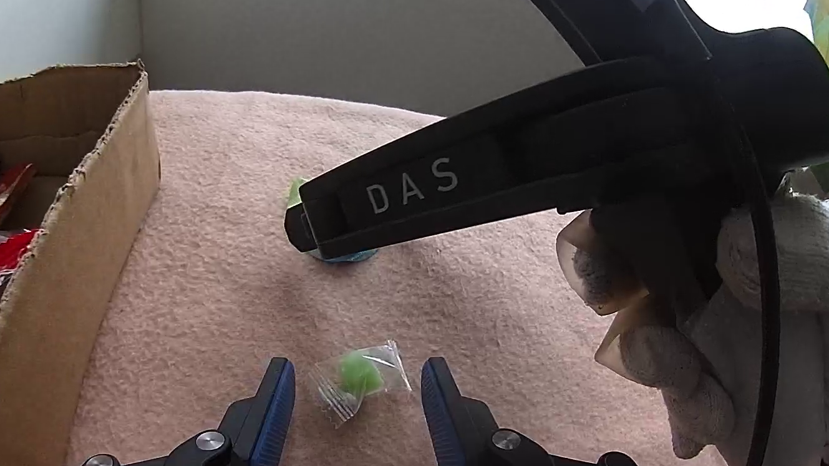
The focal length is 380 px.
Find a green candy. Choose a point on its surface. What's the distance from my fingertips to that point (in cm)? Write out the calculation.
Where the fingertips would meet: pixel (357, 367), depth ≈ 13.1 cm
Green candy: pixel (360, 376), depth ≈ 12.6 cm
Ahead = object depth − fingertip depth = 12.6 − 13.1 = -0.5 cm
Right of the fingertips ≈ 0.1 cm
Down from the fingertips ≈ 0.2 cm
Total distance = √(ahead² + right² + down²) = √((-0.5)² + 0.1² + 0.2²) = 0.5 cm
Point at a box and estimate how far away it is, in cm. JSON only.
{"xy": [79, 123], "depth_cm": 14.4}
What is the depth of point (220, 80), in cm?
61.0
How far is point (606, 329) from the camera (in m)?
0.172
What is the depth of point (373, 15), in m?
0.540
